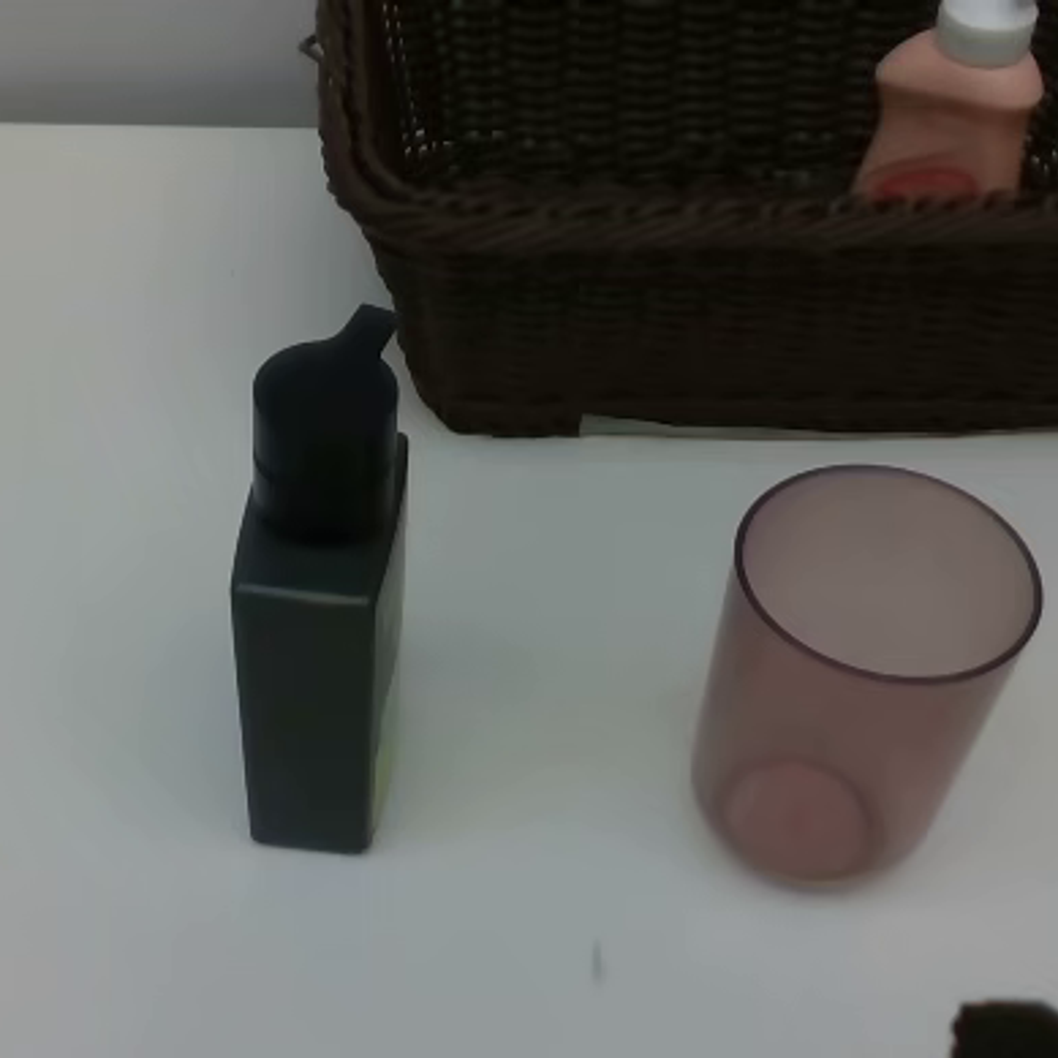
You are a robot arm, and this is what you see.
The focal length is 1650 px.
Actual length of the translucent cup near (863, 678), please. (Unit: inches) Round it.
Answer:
Somewhere around 4 in.
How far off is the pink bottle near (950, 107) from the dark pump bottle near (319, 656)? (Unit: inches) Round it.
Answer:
Around 11 in.
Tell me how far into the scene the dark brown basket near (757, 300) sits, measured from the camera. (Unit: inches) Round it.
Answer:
Somewhere near 19 in.
